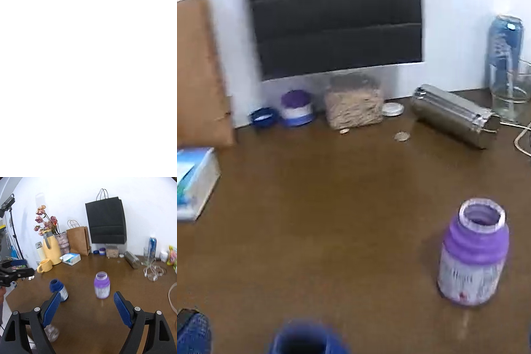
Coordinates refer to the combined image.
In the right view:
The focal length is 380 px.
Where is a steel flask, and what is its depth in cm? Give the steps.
Location: (455, 117)
Endpoints: (444, 133), (462, 97)
Size in the image = sqrt((462 - 444)^2 + (133 - 97)^2) = 40 px
True size: about 6.5 cm
Distance from the camera = focal length * true size / size in the image = 380 * 6.5 / 40 = 61.8 cm
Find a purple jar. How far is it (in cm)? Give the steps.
Location: (474, 261)
Endpoints: (440, 243), (506, 260)
Size in the image = sqrt((506 - 440)^2 + (260 - 243)^2) = 68 px
True size: about 6.2 cm
Distance from the camera = focal length * true size / size in the image = 380 * 6.2 / 68 = 34.6 cm
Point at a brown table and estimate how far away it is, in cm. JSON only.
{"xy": [311, 205], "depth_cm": 49.2}
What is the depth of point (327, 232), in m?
0.455
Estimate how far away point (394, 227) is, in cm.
45.7
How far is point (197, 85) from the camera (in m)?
0.551
